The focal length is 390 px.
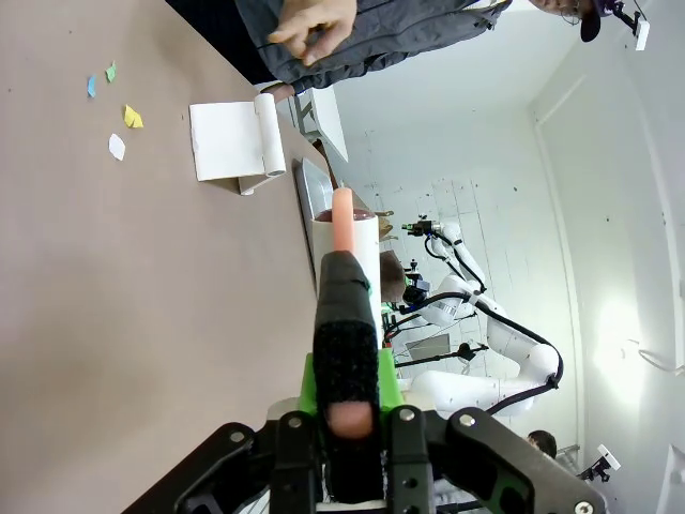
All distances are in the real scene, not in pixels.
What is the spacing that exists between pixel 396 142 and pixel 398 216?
2.809 ft

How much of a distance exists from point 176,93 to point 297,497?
0.461 meters

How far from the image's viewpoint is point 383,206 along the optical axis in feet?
14.206

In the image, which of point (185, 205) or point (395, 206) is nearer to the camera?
point (185, 205)

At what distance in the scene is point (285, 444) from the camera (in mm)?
97

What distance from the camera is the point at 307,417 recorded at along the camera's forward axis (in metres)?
0.109

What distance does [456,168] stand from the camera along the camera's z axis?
405.5 centimetres

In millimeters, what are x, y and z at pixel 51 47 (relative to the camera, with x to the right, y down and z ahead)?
(-237, -182, 199)

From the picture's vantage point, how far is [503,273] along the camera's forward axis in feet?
12.994

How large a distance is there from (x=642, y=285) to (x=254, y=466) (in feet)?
9.906

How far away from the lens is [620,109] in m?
2.048

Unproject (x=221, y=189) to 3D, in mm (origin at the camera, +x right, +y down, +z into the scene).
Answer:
(-173, -118, 490)

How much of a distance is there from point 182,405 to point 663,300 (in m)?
2.788

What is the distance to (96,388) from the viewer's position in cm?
23.1

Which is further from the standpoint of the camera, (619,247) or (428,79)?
(428,79)

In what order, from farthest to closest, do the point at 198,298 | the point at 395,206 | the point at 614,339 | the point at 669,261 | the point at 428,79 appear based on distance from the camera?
the point at 395,206 → the point at 428,79 → the point at 614,339 → the point at 669,261 → the point at 198,298

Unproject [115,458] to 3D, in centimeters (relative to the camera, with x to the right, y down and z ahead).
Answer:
(-17.4, 13.5, 22.8)

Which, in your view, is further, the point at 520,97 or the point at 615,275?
the point at 520,97

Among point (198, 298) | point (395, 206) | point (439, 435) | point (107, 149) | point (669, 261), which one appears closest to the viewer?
point (439, 435)

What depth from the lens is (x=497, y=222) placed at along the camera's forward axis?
3.962 metres

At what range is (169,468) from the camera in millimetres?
284

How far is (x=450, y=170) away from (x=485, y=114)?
78.2 cm

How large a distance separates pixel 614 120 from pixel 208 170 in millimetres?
2883
